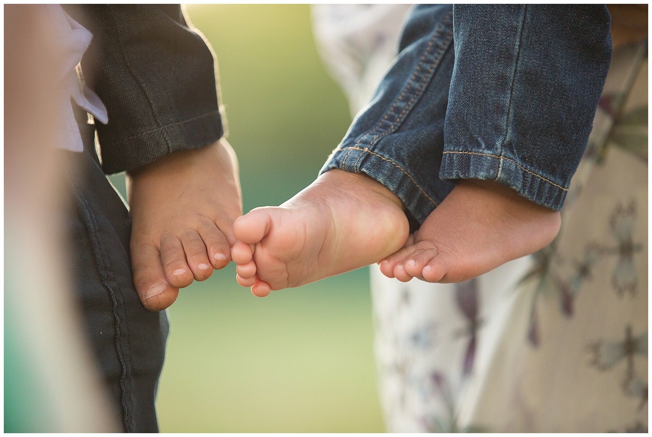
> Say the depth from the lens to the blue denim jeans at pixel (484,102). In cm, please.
approx. 49.9 centimeters
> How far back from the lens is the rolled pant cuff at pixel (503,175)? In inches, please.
approx. 19.5 inches
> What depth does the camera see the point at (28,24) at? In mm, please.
approx. 460 millimeters
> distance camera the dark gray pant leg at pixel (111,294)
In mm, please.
approx. 452 millimeters
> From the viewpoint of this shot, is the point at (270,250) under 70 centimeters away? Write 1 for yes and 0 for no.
1
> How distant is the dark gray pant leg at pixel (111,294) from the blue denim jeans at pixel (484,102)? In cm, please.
approx. 27.7 centimeters
